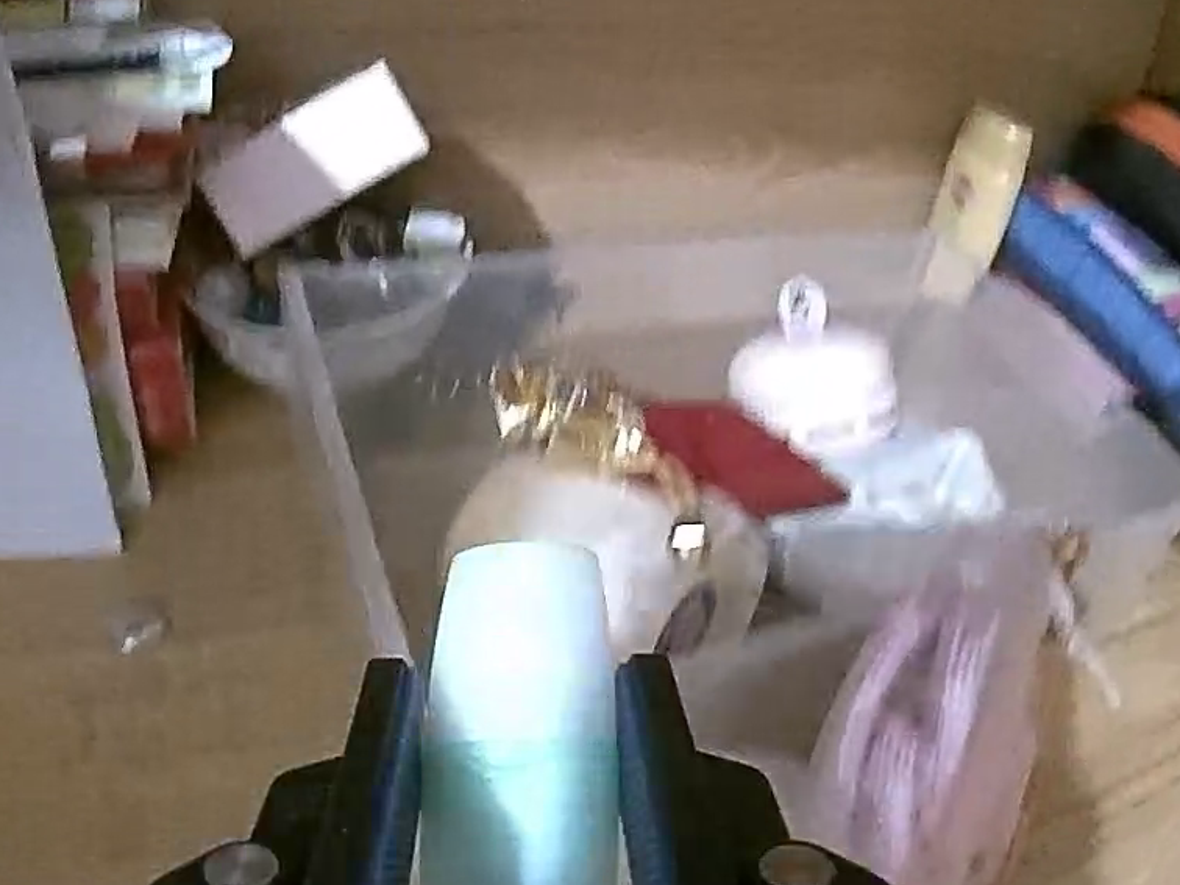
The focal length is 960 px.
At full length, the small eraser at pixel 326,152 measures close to 7.1 cm.
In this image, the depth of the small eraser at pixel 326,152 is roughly 29.3 cm.
